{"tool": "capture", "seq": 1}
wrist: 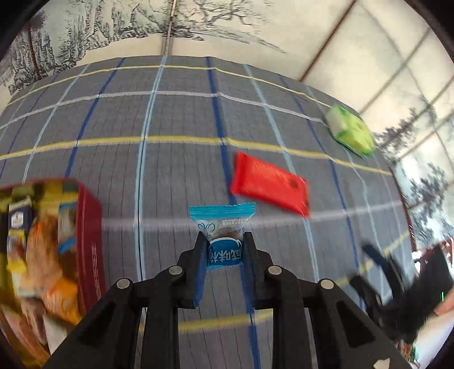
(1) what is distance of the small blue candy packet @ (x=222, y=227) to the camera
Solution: 0.114 m
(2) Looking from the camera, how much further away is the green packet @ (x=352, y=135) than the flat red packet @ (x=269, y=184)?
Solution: 0.094 m
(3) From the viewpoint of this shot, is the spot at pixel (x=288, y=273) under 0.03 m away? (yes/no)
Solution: No
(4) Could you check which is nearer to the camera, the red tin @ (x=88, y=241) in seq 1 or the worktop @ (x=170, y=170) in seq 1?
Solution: The red tin
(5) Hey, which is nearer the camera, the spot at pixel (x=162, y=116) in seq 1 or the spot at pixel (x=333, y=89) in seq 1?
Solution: The spot at pixel (x=162, y=116) in seq 1
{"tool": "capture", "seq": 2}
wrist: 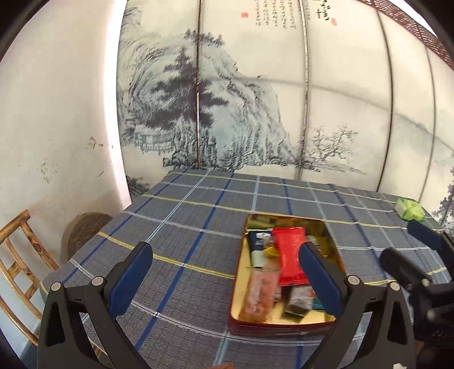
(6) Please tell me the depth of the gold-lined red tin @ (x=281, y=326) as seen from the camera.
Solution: 0.150 m
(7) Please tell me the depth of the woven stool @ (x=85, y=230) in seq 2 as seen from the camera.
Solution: 0.632 m
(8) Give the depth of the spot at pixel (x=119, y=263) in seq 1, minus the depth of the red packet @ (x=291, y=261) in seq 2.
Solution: -0.109 m
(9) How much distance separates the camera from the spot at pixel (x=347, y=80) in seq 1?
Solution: 0.497 m
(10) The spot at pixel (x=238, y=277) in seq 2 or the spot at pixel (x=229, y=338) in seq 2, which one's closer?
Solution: The spot at pixel (x=229, y=338) in seq 2
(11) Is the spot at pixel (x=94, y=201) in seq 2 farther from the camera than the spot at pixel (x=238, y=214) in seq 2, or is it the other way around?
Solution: The spot at pixel (x=94, y=201) in seq 2
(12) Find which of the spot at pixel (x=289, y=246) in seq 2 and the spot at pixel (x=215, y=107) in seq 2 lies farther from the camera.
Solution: The spot at pixel (x=215, y=107) in seq 2
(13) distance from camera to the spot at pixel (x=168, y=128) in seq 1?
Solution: 0.219 m
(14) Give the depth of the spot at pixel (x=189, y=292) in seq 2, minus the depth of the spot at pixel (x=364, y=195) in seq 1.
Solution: -0.051 m
